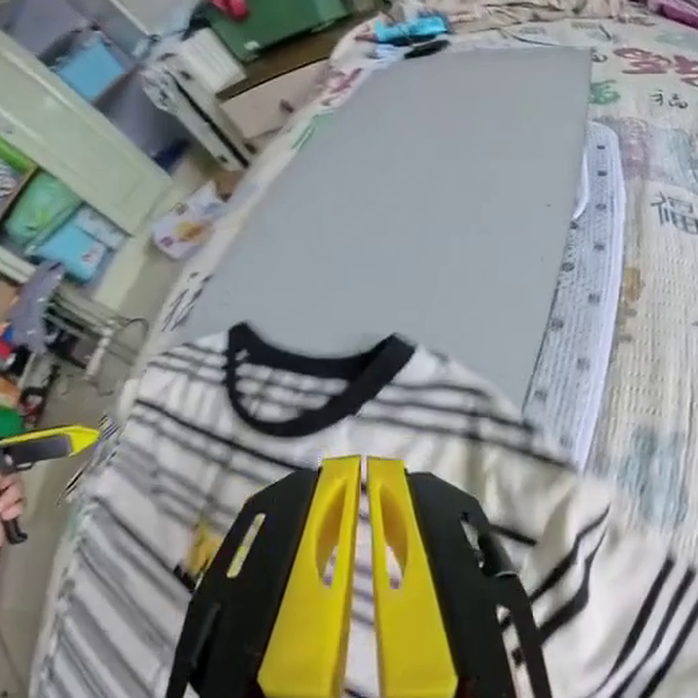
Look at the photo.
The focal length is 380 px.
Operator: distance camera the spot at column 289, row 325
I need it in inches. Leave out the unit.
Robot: 17.0
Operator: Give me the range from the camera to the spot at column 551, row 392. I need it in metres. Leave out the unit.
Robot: 0.265
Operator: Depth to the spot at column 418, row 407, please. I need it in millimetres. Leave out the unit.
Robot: 307
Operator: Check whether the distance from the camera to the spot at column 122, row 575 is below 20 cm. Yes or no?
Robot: No.
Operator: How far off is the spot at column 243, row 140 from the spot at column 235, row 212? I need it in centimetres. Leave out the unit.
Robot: 113.9
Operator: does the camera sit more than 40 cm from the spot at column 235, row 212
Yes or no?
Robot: Yes.
